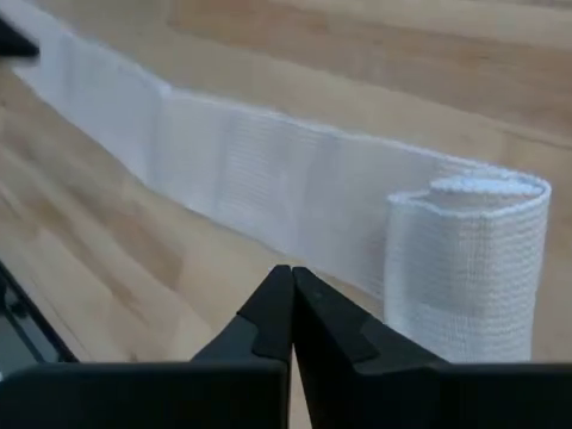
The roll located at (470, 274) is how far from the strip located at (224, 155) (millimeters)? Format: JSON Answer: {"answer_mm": 157}
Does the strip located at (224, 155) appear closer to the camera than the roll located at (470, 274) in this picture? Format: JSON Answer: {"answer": false}
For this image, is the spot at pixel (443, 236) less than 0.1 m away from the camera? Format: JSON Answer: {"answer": false}
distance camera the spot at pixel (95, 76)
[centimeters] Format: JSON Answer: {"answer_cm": 33.0}
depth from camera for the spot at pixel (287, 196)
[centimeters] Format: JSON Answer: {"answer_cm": 22.6}
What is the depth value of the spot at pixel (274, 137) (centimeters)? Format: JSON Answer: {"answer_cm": 22.9}
